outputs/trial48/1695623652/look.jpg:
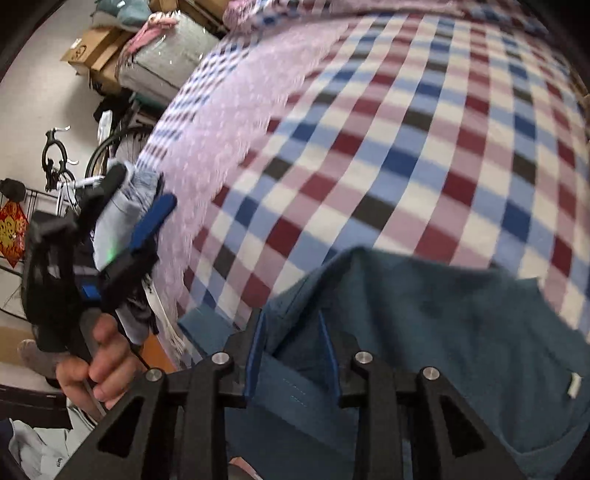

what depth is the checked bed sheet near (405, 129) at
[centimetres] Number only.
14.6
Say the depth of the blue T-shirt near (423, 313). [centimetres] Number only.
10.6
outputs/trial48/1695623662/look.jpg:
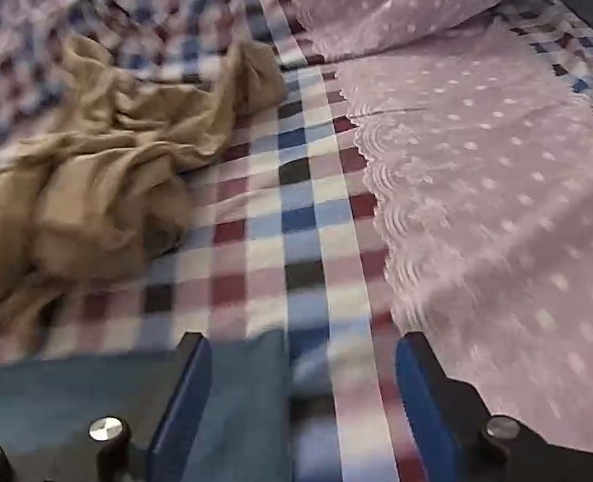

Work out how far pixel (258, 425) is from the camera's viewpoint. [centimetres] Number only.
20.8
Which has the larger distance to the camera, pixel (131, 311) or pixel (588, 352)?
pixel (131, 311)
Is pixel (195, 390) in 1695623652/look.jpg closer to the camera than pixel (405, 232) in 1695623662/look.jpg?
Yep.
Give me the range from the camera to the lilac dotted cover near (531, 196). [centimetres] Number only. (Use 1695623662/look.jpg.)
28.0
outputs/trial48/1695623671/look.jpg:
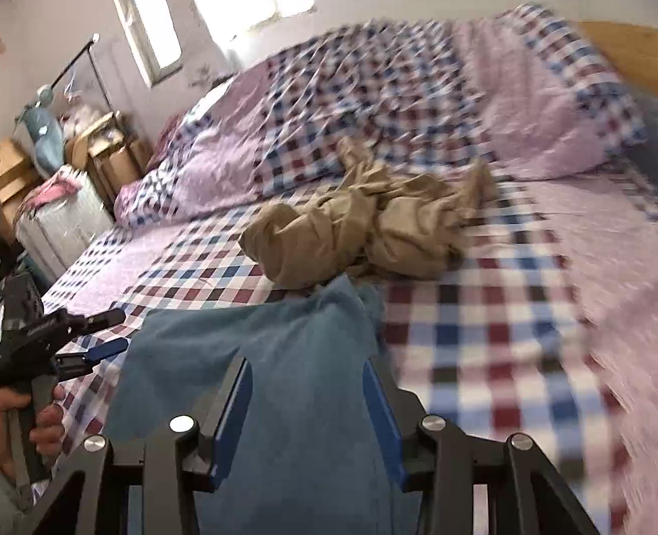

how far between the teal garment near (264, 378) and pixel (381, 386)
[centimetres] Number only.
15.6
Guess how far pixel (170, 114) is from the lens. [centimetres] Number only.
130.9
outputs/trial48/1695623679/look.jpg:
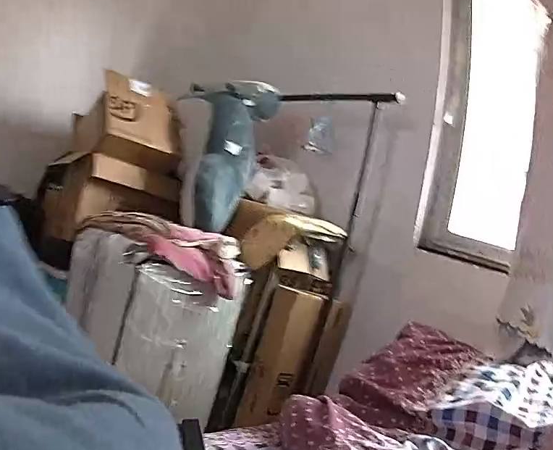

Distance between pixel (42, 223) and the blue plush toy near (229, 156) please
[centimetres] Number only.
68.3
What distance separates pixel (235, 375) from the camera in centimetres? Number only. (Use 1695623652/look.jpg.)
6.9
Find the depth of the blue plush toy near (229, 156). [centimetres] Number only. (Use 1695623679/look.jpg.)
138.9
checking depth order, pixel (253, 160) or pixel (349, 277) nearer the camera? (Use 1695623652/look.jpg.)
pixel (349, 277)
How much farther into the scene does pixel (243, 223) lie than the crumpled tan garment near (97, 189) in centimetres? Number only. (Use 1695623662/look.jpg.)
4.4
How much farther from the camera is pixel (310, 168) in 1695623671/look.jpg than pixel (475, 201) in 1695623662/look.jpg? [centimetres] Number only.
33.4
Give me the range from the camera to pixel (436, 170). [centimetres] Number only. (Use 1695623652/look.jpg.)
12.9
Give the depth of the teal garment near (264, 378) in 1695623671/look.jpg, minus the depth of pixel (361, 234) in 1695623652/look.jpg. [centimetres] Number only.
8.4
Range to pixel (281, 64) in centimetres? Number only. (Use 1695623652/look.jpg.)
25.8
